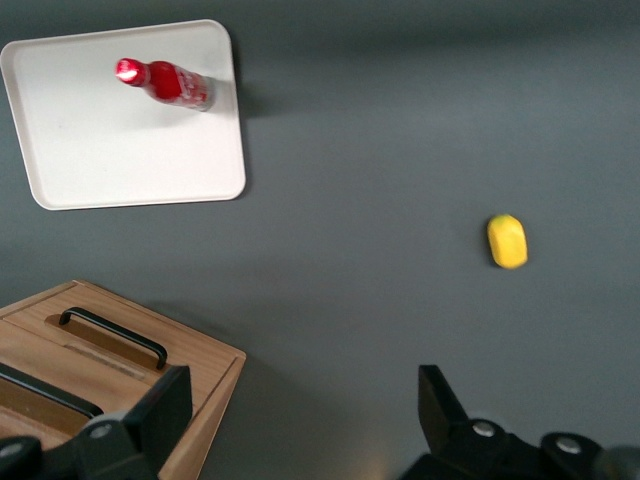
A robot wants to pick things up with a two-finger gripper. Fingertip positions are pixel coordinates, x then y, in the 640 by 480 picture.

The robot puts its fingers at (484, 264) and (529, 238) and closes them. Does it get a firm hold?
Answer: Yes

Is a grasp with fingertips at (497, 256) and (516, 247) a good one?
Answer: No

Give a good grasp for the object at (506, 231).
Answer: [[479, 233], [529, 247]]

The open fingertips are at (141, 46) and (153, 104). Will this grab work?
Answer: Yes

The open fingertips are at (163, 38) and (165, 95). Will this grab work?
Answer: No

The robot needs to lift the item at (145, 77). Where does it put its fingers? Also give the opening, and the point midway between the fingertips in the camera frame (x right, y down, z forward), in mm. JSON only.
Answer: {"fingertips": [[146, 100], [155, 57]], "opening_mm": 50, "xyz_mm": [-203, -188, 446]}

